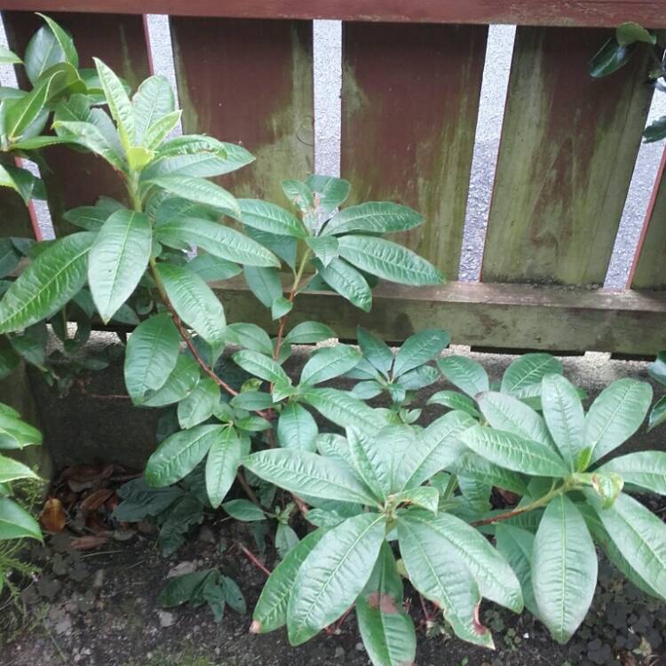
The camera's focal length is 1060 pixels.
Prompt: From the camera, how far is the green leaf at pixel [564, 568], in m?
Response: 0.850 m

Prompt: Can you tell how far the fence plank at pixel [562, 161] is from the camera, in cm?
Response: 116.7 cm

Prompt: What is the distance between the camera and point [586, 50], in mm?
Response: 1088 mm

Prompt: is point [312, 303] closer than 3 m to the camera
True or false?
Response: True

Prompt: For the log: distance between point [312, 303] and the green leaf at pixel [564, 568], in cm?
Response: 53.1 cm

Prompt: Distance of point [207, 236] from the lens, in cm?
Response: 97.4 cm

